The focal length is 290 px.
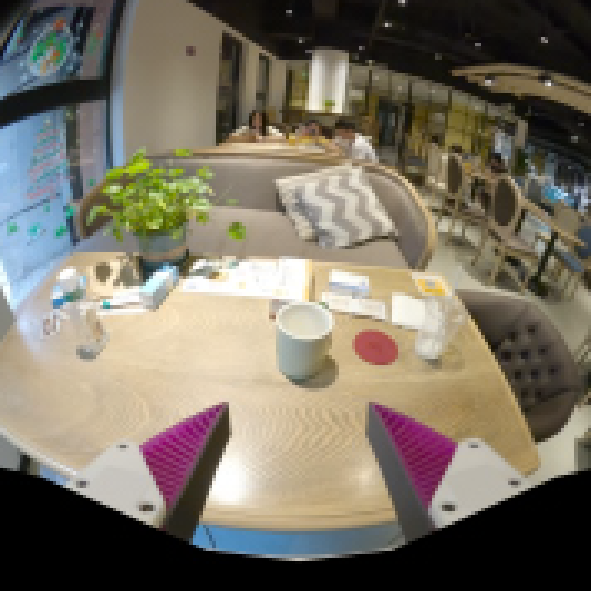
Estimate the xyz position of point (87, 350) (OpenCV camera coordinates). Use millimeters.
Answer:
(-392, 102, 436)

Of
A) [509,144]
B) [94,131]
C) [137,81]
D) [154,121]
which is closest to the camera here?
[94,131]

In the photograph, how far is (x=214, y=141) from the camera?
10.352 ft

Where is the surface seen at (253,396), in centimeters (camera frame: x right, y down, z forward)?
(-6.4, 15.5, 42.5)

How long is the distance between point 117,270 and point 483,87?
22.749ft

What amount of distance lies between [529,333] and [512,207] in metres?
1.617

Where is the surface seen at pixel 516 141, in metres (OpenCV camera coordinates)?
(4.717, -3.337, 4.093)

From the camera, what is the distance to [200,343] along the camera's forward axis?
0.502 meters

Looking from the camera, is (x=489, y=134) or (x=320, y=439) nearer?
(x=320, y=439)

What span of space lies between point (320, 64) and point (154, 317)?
5253mm

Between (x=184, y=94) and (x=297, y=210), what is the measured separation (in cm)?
194.1

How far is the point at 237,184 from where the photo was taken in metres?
1.506

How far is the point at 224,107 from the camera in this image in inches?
133.66

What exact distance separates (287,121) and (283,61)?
2.133 m

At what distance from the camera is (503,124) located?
4.324 meters

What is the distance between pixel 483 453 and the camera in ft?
0.272

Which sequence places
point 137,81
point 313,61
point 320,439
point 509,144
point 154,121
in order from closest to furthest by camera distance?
point 320,439 < point 137,81 < point 154,121 < point 313,61 < point 509,144

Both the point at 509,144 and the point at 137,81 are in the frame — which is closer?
the point at 137,81

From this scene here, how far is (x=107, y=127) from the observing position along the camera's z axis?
136.9 cm

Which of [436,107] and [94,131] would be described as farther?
[436,107]

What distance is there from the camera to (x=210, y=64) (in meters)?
2.400

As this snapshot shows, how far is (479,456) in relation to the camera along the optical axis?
0.081 m

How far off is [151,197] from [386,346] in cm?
57.6
